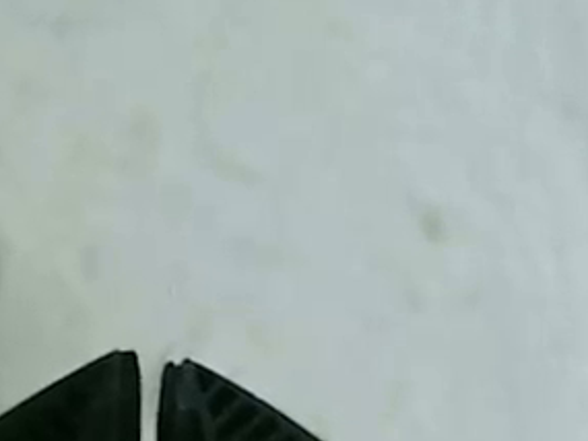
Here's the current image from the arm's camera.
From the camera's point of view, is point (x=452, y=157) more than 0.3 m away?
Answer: No
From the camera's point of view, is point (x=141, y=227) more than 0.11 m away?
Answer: Yes
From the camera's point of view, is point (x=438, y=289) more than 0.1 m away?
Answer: Yes
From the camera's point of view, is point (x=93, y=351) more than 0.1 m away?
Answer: Yes
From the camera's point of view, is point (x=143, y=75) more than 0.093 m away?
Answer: Yes
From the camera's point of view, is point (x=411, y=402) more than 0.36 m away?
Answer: No
